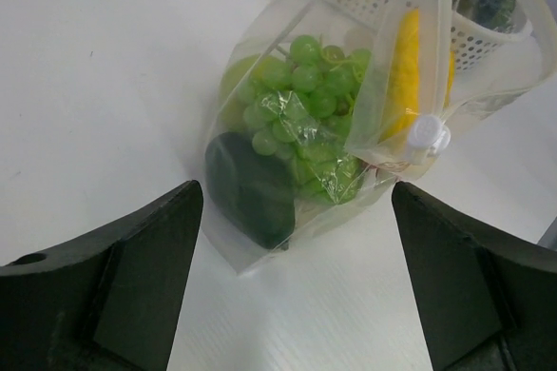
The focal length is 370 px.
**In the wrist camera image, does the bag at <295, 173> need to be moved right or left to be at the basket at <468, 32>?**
Right.

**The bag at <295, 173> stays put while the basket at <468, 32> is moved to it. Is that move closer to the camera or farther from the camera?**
Closer.

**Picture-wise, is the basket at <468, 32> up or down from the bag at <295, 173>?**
Up.

